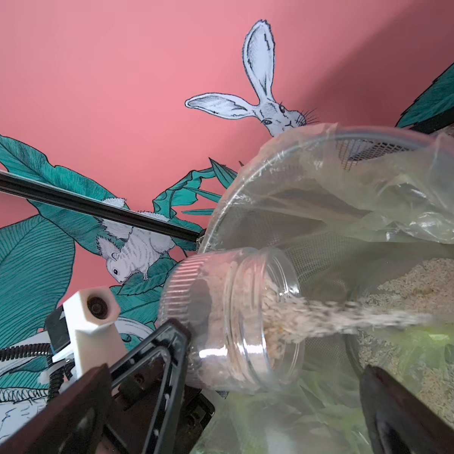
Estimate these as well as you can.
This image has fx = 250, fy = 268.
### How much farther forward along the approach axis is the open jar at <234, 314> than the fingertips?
Approximately 4.1 centimeters

